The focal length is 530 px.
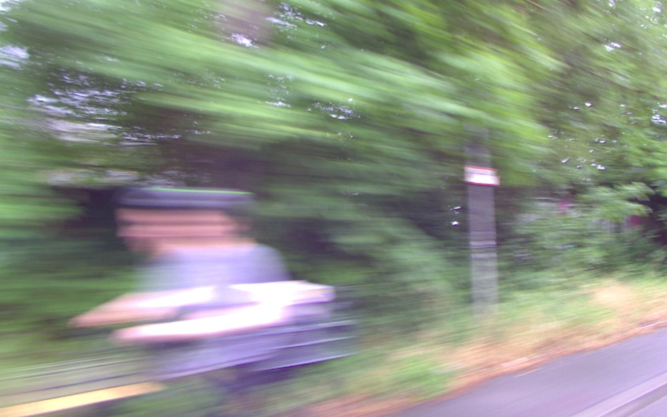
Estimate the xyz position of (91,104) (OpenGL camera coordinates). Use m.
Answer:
(-2.34, 0.96, -5.13)

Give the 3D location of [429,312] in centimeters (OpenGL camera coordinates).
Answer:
(106, -111, -578)

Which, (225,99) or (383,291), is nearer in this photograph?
(225,99)

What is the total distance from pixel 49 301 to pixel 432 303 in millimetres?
4068

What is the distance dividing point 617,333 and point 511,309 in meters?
2.11

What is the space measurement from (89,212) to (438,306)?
4287 millimetres

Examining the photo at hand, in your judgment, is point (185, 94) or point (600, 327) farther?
point (600, 327)

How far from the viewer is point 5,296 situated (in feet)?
12.9

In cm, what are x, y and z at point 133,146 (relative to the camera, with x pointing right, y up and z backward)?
(-196, 58, -519)

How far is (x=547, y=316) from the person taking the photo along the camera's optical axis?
7139 mm

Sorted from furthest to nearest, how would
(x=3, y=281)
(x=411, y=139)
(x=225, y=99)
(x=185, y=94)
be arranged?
(x=411, y=139)
(x=3, y=281)
(x=225, y=99)
(x=185, y=94)

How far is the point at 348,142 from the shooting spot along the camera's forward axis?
505 cm

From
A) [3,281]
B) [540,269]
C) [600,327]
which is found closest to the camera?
[3,281]

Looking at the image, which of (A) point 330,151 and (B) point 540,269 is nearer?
(A) point 330,151

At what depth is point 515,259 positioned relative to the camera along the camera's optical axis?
9.76 m

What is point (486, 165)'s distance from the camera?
21.0ft

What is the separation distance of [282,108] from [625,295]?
8.34m

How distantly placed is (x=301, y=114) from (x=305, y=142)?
0.99 metres

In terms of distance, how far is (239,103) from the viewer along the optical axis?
11.7 ft

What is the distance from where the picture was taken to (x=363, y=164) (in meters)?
4.94

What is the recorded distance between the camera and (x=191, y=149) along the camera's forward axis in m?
4.71

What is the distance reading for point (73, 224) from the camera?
5944 mm

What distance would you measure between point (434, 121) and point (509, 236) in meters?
5.42
